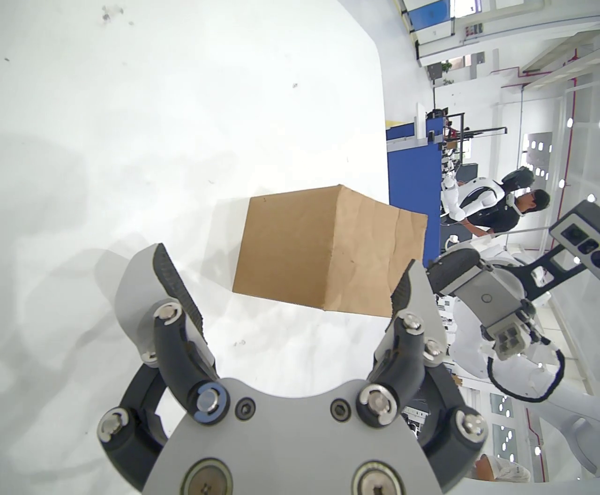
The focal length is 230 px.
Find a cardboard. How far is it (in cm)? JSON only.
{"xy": [328, 248], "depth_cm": 13.7}
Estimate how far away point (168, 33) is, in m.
0.12
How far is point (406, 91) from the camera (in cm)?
414.9
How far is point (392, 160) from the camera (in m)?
1.03
